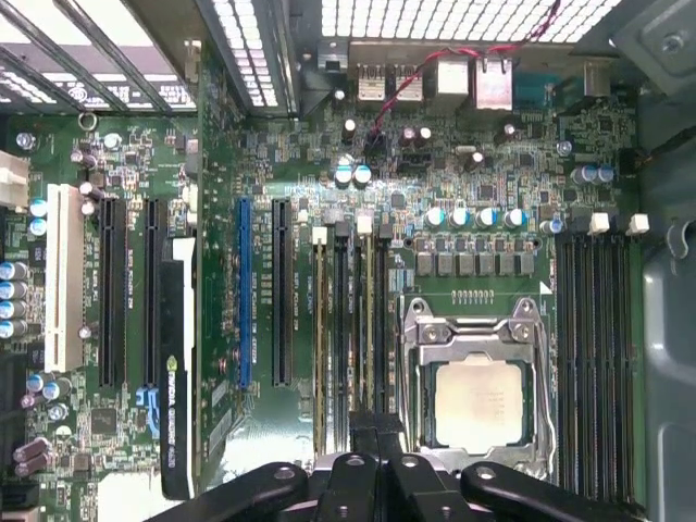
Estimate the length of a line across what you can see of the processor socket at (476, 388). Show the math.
Physical span ≈ 7.4 cm
Edges: (402, 388), (549, 388)
Span in pixels = 549 - 402 = 147 px
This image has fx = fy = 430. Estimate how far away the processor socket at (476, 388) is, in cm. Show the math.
Distance from the camera = focal length * physical span / span in pixels = 430 * 7.4 / 147 = 21.6 cm
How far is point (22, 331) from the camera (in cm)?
20.4
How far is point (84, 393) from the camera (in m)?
0.21
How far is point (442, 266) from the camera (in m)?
0.21
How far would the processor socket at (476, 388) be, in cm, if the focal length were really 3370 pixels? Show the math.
Distance from the camera = focal length * physical span / span in pixels = 3370 * 7.4 / 147 = 169.6 cm
